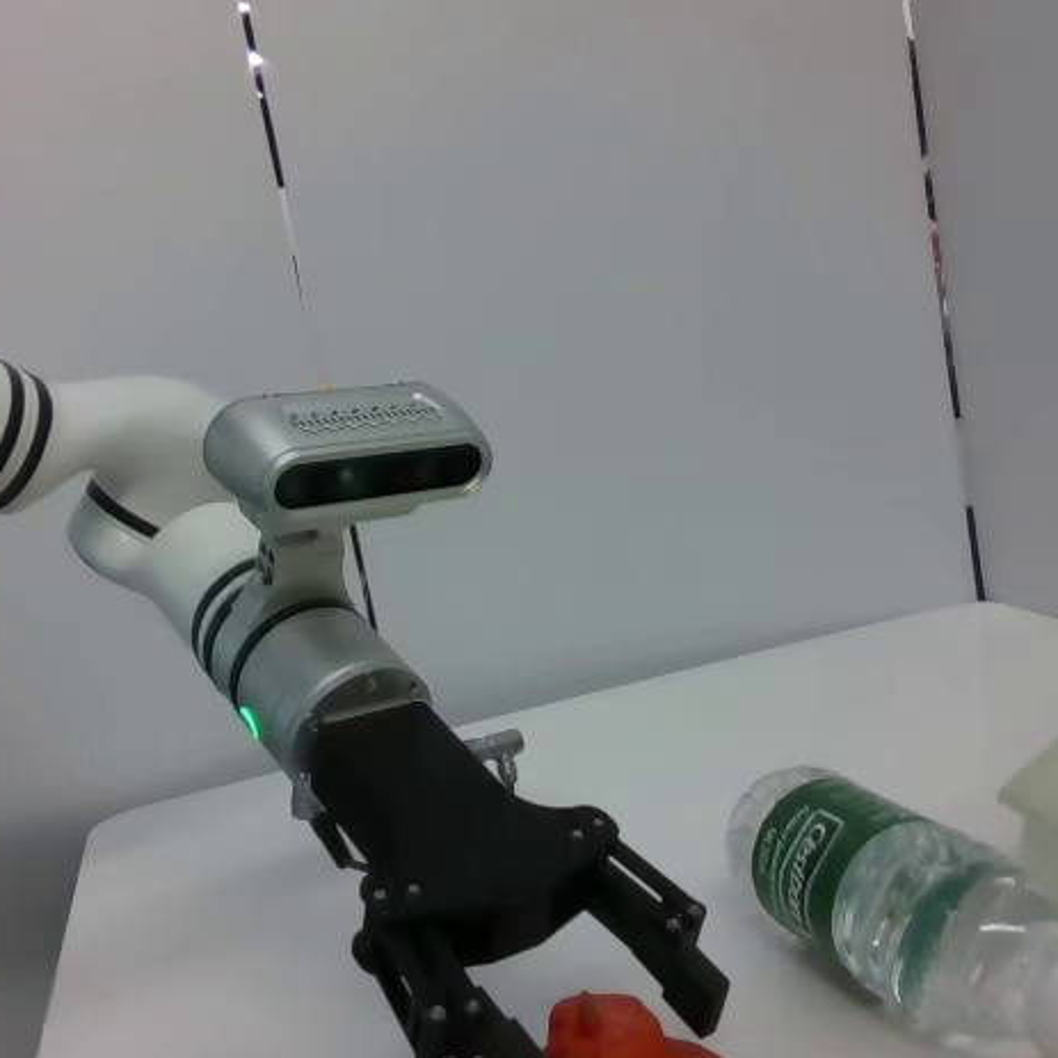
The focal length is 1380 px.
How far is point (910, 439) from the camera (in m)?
0.915
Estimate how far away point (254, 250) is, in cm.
83.3
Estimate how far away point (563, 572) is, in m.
0.900
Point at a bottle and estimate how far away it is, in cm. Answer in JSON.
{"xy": [917, 908], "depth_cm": 43.6}
